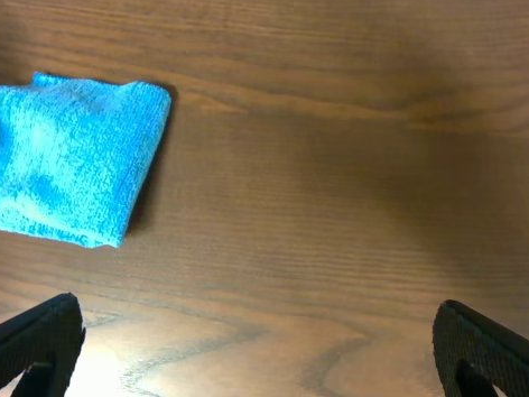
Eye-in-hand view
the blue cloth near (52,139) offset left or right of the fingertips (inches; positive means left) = 5.9
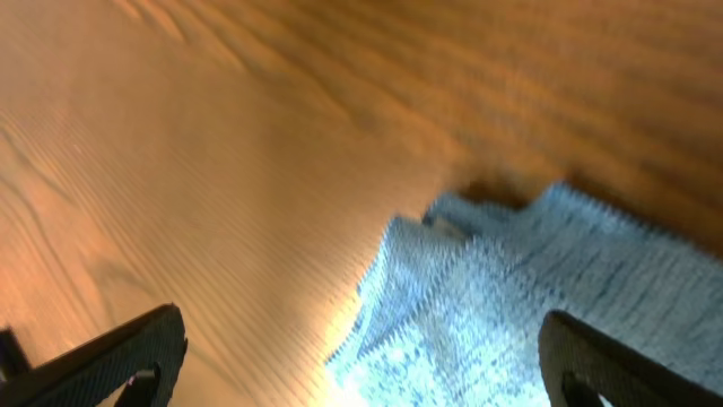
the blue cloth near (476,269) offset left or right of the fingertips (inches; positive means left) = -1.6
